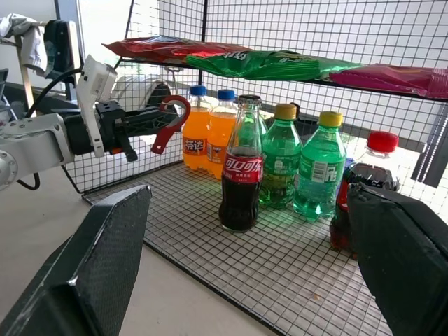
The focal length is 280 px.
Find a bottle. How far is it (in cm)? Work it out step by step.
Location: (243, 167)
Endpoints: (235, 231), (251, 95)
Apparent size = √((251 − 235)² + (231 − 95)²) = 137 px
True size ≈ 17.7 cm
Distance = focal length × true size ÷ apparent size = 280 × 17.7 ÷ 137 = 36.2 cm
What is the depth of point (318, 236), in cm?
37.6
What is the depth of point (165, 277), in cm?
29.9
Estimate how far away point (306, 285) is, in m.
0.296
